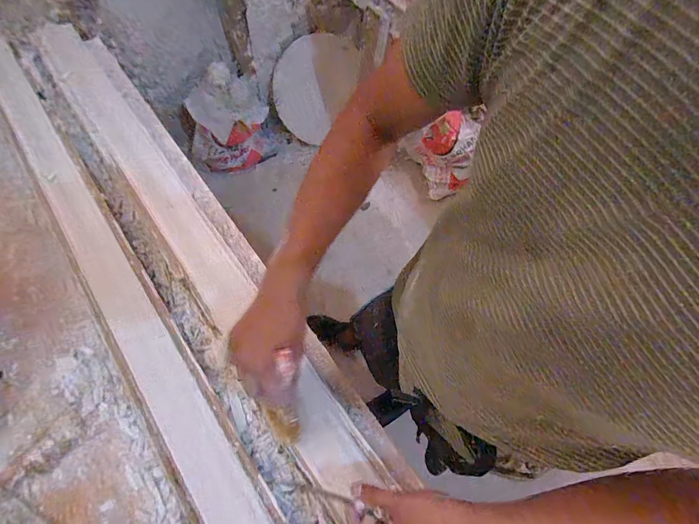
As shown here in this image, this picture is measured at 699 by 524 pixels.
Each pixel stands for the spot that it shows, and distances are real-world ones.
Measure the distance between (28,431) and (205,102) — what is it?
1364 millimetres

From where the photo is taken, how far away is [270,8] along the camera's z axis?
142.7 centimetres

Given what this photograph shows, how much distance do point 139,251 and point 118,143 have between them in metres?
0.299

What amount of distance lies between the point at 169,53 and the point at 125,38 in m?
0.164

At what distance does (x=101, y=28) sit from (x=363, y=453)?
1.579 metres

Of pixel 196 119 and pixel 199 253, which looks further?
pixel 196 119

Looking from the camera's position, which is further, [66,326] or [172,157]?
[172,157]

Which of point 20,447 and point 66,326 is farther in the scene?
point 66,326

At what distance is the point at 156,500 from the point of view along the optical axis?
1.665 ft

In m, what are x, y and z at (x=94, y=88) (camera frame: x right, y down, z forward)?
(-0.636, -0.434, 0.879)

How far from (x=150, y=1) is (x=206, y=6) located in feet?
0.633

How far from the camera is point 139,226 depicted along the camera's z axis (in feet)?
2.266

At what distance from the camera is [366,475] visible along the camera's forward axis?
484 mm

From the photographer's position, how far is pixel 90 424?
539 mm

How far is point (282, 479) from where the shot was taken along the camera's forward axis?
0.506m

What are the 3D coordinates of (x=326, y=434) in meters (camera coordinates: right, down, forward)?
(-0.034, 0.253, 0.516)

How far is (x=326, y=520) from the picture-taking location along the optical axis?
0.489 m

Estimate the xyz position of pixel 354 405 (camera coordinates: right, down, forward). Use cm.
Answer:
(0.8, 22.9, 56.1)

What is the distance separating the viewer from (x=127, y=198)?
0.715 meters

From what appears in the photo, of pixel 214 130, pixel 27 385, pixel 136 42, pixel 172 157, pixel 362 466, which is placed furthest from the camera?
pixel 214 130

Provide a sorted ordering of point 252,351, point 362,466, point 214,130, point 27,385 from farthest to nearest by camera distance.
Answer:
point 214,130 > point 27,385 > point 362,466 > point 252,351

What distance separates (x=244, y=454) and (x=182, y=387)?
0.451ft

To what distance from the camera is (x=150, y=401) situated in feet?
1.678
